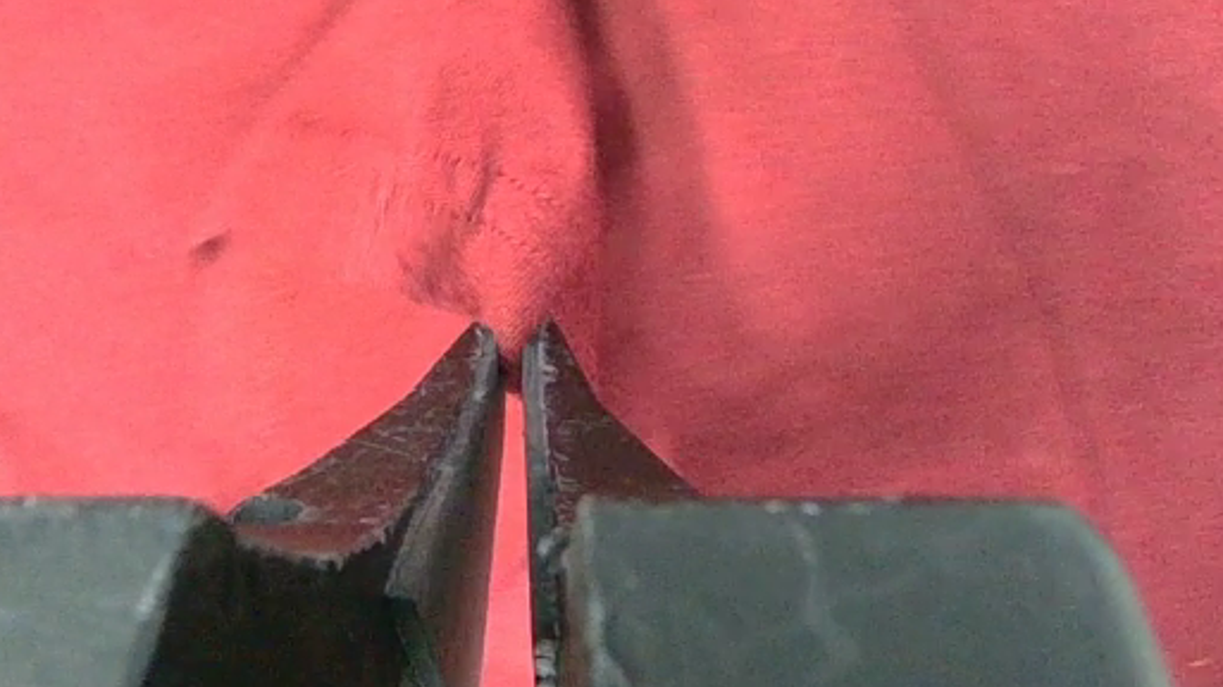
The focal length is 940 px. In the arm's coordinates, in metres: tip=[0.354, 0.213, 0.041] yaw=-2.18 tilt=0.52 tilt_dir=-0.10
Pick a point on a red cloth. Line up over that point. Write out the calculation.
Red cloth: pixel (799, 25)
Where the gripper would land: (548, 280)
Error right in the picture ~ 0.039 m
Error up in the picture ~ 0.049 m
Picture right, in the arm's axes = (cos(yaw), sin(yaw)) = (cos(-2.18), sin(-2.18)) = (-0.572, -0.820)
Picture up, in the arm's axes = (-sin(yaw), cos(yaw)) = (0.820, -0.572)
Move = error right * picture right + error up * picture up = 0.039 * (-0.572, -0.820) + 0.049 * (0.820, -0.572) = (0.018, -0.060) m
Target = tip + move = (0.354, 0.213) + (0.018, -0.060) = (0.372, 0.153) m
Length of the move = sqrt(0.018**2 + (-0.060)**2) = 0.063 m
Lined up before the move (within 0.02 m)? 0.063 >= 0.02, so no
